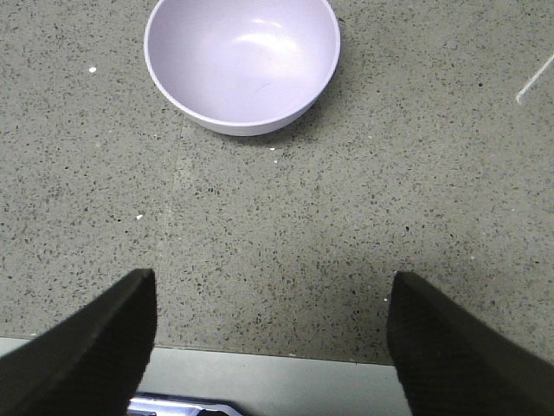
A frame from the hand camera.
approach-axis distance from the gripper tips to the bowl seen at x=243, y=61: 25.8 centimeters.
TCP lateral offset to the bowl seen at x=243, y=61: 2.3 centimeters to the left.
